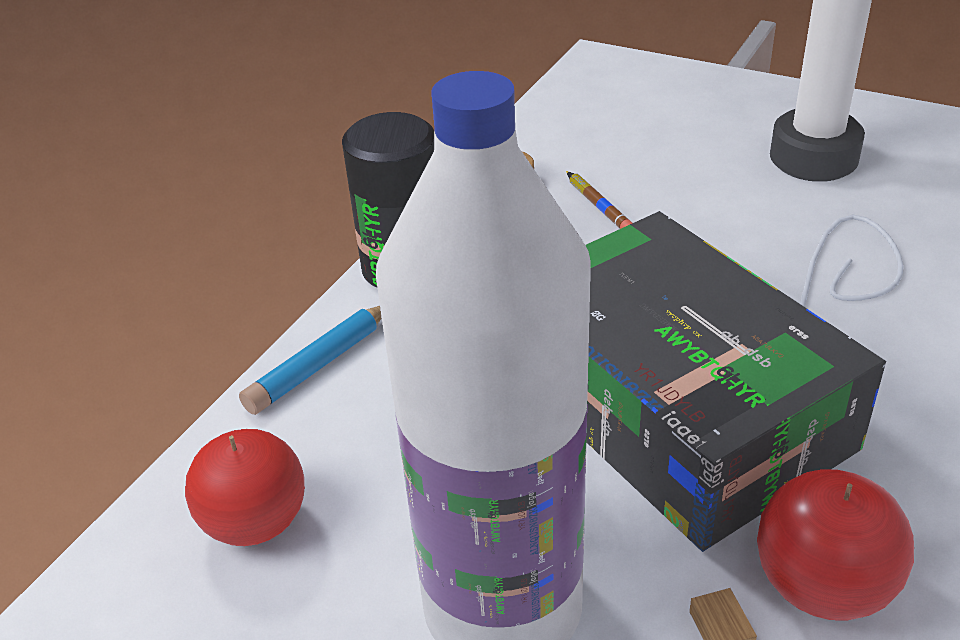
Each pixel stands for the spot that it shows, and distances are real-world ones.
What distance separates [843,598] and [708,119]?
557 millimetres

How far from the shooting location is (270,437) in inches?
23.69

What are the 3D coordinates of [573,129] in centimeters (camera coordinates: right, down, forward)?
(8.7, -17.7, 96.6)

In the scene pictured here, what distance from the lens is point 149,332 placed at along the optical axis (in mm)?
1929

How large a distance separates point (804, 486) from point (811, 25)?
1.434ft

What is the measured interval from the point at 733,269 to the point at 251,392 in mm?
325

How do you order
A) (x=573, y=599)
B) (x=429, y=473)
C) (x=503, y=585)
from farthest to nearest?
1. (x=573, y=599)
2. (x=503, y=585)
3. (x=429, y=473)

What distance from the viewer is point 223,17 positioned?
3.013m

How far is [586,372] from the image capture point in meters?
0.450

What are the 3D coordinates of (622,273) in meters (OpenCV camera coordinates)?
(0.092, -0.030, 0.672)

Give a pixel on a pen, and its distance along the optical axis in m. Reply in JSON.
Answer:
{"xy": [598, 200], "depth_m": 0.857}

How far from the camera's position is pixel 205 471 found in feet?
1.906

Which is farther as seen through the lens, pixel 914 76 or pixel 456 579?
pixel 914 76

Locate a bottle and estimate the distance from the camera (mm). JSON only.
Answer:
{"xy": [489, 376], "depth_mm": 407}

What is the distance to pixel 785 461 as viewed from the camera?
1.942 ft

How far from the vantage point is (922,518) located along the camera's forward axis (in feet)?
1.982

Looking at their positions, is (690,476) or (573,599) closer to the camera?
(573,599)

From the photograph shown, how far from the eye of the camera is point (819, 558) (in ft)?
1.691

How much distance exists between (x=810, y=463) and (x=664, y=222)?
194 mm
